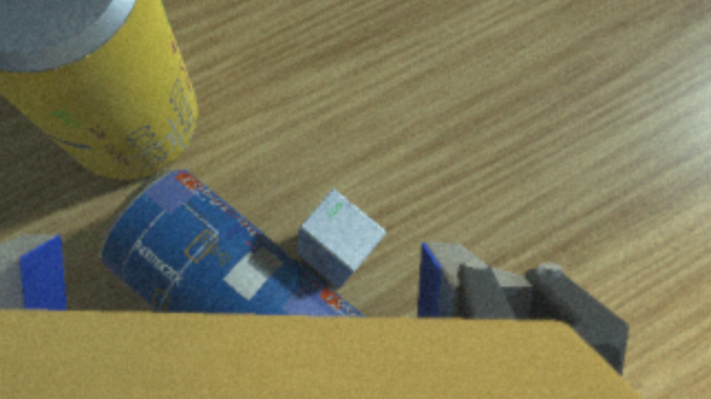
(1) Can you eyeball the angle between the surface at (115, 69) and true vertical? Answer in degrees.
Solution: 0
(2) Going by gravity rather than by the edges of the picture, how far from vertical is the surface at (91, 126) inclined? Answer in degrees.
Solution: 0
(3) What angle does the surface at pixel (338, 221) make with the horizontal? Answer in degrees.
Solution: 0
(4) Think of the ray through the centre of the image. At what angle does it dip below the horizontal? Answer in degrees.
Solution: 75
